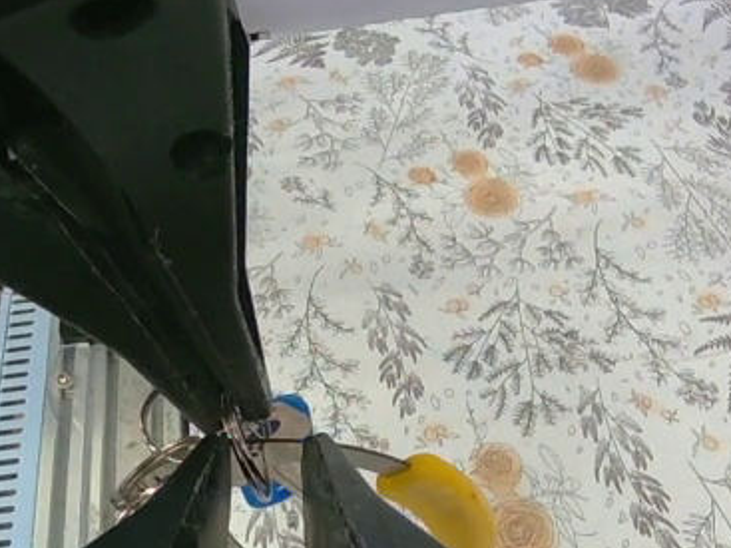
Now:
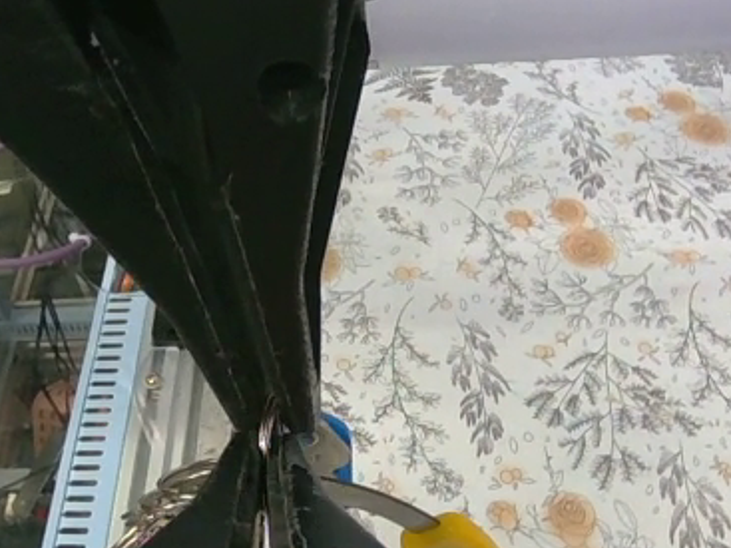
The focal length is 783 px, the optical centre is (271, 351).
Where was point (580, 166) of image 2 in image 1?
[478, 117]
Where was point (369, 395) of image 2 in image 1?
[287, 369]
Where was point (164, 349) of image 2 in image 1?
[74, 346]
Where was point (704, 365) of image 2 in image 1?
[613, 301]
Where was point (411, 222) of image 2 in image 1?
[314, 189]
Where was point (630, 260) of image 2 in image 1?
[534, 205]
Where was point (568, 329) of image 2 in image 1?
[479, 280]
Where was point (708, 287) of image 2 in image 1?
[611, 225]
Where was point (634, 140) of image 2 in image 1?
[528, 86]
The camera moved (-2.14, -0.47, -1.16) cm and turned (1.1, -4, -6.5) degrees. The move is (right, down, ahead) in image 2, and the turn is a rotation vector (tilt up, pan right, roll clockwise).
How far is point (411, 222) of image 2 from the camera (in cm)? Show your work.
Same point in image 1: (314, 189)
Lens distortion: small
Corrected for the turn = (314, 189) rotated by (-1.1, 4, 6.5) degrees = (386, 213)
Disparity in x = 386 - 411 = -25 px
Pixels from centre = 386 - 271 = 115 px
Depth = (focal length × move right - pixels from centre × move ahead) / disparity = (783 × (-2.14) - 115 × (-1.16)) / (-25) = (-1675.62 - (-133.4)) / (-25) = -1542.22 / (-25) = 61.7 cm
